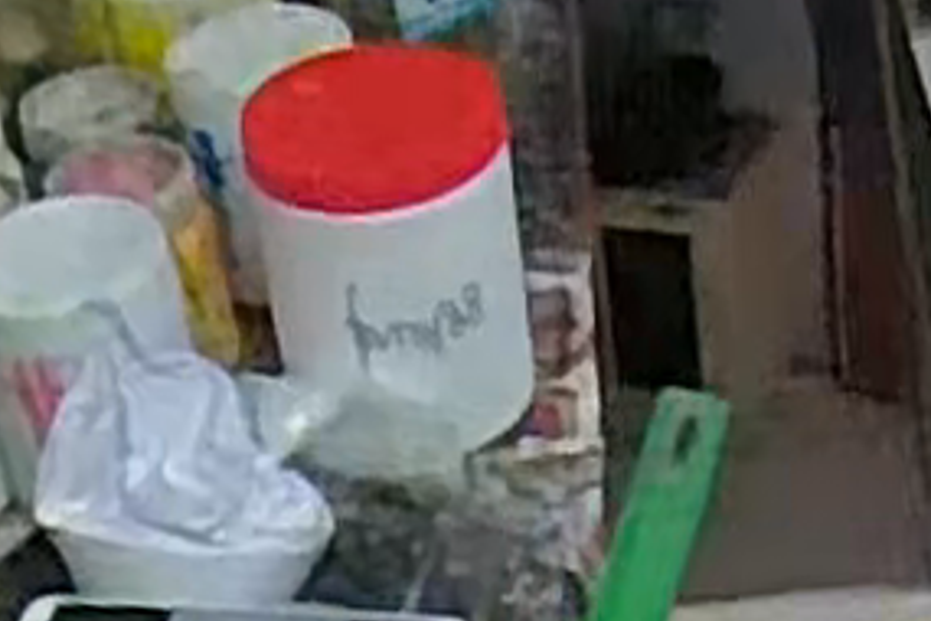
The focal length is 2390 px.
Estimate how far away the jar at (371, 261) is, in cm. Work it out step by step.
Endpoints: (362, 42), (412, 480)
Physical size: about 17.6 cm
Apparent size = sqrt((412 - 362)^2 + (480 - 42)^2) = 441 px
Distance = focal length * physical size / apparent size = 2390 * 17.6 / 441 = 95.4 cm
